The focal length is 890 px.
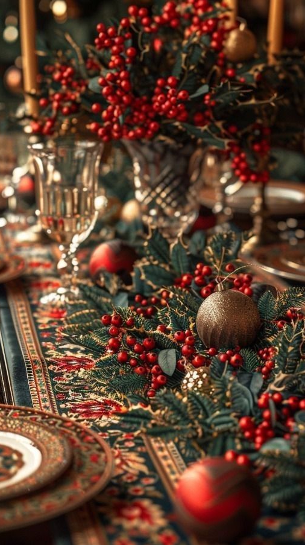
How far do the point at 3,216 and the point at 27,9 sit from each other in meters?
0.47

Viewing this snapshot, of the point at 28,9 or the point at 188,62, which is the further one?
the point at 28,9

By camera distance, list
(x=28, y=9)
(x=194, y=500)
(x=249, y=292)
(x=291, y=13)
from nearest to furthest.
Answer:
(x=194, y=500), (x=249, y=292), (x=28, y=9), (x=291, y=13)

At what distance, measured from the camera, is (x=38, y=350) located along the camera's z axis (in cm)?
113

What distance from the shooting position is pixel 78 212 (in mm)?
1332

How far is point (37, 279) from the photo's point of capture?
1.47m

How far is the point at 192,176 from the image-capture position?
1.50 m

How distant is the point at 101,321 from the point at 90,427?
0.24 meters

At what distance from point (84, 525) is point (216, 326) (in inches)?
14.3

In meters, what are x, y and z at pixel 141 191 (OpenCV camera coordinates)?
(-0.02, -0.14, 1.52)

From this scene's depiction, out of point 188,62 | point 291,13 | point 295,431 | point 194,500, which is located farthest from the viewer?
point 291,13

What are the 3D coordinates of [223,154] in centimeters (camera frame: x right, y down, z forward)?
(12, -20, 152)

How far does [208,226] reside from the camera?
5.75 feet

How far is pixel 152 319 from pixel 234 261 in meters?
0.16

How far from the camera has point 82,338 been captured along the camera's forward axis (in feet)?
3.55

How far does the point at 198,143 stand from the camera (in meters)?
1.46

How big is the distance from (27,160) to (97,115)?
0.37 metres

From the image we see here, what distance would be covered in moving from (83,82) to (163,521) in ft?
3.04

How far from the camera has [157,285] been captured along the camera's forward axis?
1230 millimetres

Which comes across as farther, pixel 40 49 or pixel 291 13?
pixel 291 13

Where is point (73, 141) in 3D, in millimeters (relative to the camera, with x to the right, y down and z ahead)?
(-131, -218, 1483)

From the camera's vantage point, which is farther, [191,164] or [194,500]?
[191,164]

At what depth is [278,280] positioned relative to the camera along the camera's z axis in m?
1.45
